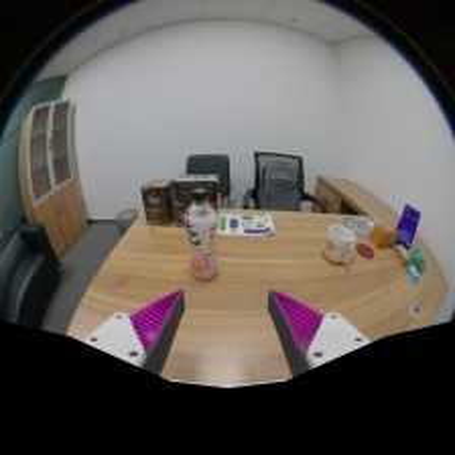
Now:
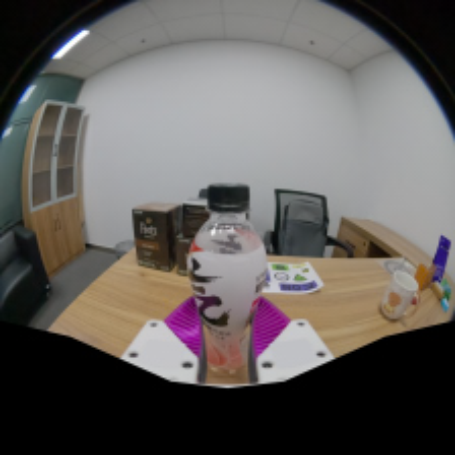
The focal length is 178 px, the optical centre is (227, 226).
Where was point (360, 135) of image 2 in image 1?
[341, 101]
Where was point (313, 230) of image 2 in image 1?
[289, 188]
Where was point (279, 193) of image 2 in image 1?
[258, 156]
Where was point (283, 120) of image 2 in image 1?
[262, 89]
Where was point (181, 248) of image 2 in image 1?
[176, 209]
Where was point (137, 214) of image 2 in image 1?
[144, 191]
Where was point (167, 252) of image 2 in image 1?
[167, 213]
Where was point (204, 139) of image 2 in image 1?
[188, 110]
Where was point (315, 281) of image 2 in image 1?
[270, 227]
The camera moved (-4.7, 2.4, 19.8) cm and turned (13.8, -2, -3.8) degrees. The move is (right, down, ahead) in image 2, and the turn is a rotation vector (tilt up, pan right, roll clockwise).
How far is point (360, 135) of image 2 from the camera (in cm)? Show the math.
In image 1: (341, 101)
Lens distortion: too large to triangulate
Depth by eye ≈ 129.1 cm
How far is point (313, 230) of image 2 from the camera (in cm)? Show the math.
In image 1: (289, 188)
Lens distortion: too large to triangulate
Depth by eye ≈ 105.8 cm
